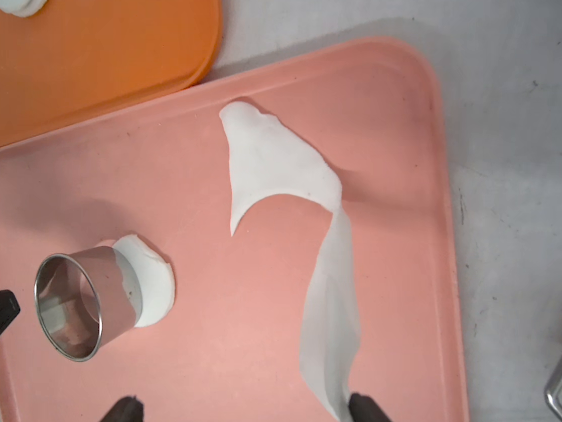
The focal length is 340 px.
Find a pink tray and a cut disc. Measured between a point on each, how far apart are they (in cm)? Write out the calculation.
Pink tray: pixel (219, 339), depth: about 23.0 cm
Cut disc: pixel (155, 286), depth: about 24.2 cm
Difference in the image plane: about 5.7 cm
Depth difference = 24.2 - 23.0 = 1.2 cm
Straight-line distance = sqrt(difference in the image plane^2 + depth difference^2) = sqrt(5.7^2 + 1.2^2) = 5.8 cm
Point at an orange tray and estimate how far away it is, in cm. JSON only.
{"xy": [116, 24], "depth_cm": 23.5}
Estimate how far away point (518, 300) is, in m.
0.163
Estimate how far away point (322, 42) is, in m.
0.186
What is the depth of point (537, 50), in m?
0.151
